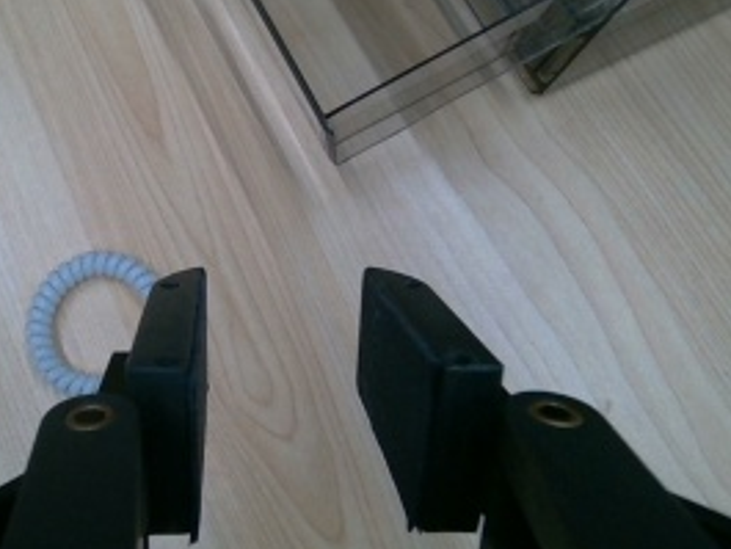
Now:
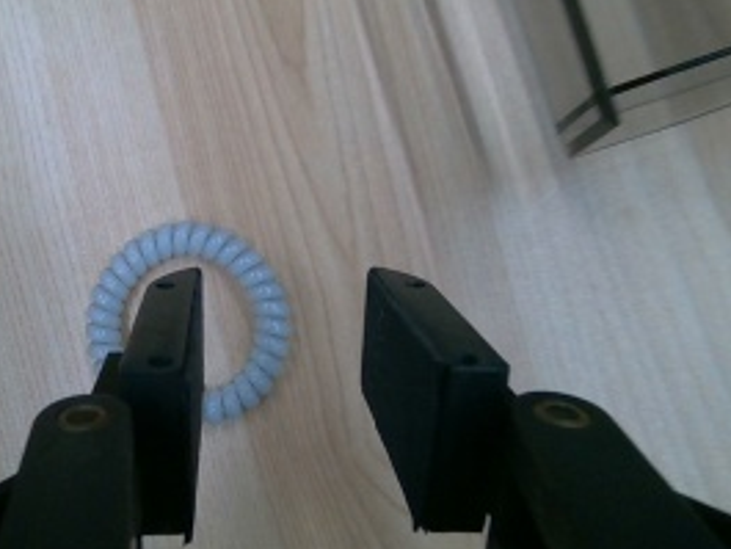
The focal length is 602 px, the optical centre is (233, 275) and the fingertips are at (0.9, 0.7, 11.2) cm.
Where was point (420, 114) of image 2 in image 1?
[246, 156]
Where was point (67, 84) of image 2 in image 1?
out of view
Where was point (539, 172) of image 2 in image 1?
[333, 183]
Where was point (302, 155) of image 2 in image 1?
[168, 195]
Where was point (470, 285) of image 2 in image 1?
[300, 267]
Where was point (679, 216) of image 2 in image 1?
[432, 199]
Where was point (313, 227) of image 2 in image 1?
[183, 243]
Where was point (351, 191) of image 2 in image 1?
[206, 215]
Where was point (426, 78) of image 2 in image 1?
[246, 133]
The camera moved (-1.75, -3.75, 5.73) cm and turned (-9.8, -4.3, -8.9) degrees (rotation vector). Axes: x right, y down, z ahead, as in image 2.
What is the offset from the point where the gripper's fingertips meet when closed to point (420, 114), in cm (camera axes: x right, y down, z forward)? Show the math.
Match in image 1: (246, 156)
Lens distortion: small
Corrected for the turn = (246, 156) rotated by (9.8, 4.3, 8.9) degrees = (321, 51)
Shift in x = 321 - 420 = -99 px
Pixels from centre = 321 - 233 = 88 px
Depth = (focal length * move right - pixels from centre * move ahead) / shift = (602 * (-1.75) - 88 * 5.73) / (-99) = (-1053.5 - 504.24) / (-99) = -1557.74 / (-99) = 15.7 cm
Right of the camera = (x - centre x) * depth / focal length = (420 - 233) * 15.7 / 602 = 4.9 cm
Down from the camera = (y - centre y) * depth / focal length = (114 - 275) * 15.7 / 602 = -4.2 cm
Offset = (right, down, depth) - fingertips = (4.9, -4.2, 15.7) - (0.9, 0.7, 11.2) = (4.0, -4.9, 4.5) cm
Between the fingers? no
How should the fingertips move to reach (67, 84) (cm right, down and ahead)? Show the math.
Match in image 1: out of view, so can't triangulate
Depth ≈ 16.4 cm
Right of the camera = (x - centre x) * depth / focal length = (67 - 233) * 16.4 / 602 = -4.5 cm
Down from the camera = (y - centre y) * depth / focal length = (84 - 275) * 16.4 / 602 = -5.2 cm
Offset = (right, down, depth) - fingertips = (-4.5, -5.2, 16.4) - (0.9, 0.7, 11.2) = (-5.4, -5.9, 5.2) cm
Between the fingers? no
